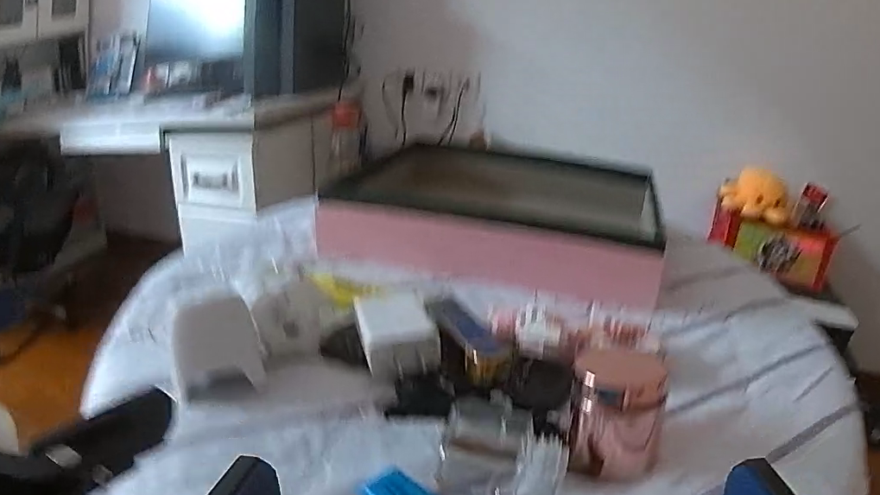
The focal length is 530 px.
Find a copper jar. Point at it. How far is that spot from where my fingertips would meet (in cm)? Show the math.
Where the fingertips would meet: pixel (502, 458), depth ~ 12.9 cm
Copper jar: pixel (621, 384), depth ~ 23.0 cm
Forward = object depth - fingertip depth = 23.0 - 12.9 = 10.1 cm
Right of the fingertips ~ 5.3 cm
Down from the fingertips ~ -0.4 cm
Distance = sqrt(forward**2 + right**2 + down**2) = sqrt(10.1**2 + 5.3**2 + (-0.4)**2) = 11.4 cm
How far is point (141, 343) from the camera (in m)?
0.292
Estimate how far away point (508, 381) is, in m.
0.284
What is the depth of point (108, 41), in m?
1.544
